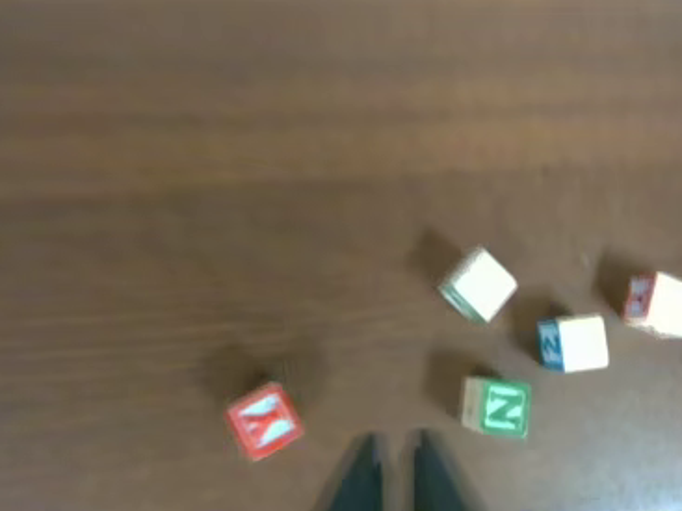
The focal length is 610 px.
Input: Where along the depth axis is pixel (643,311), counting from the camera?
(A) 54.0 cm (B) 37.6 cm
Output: B
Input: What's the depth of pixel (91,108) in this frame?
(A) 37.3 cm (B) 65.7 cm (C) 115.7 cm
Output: A
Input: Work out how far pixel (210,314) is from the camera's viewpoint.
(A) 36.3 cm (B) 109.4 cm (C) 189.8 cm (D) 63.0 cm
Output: A
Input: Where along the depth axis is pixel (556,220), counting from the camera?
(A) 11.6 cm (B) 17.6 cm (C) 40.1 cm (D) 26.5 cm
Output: C
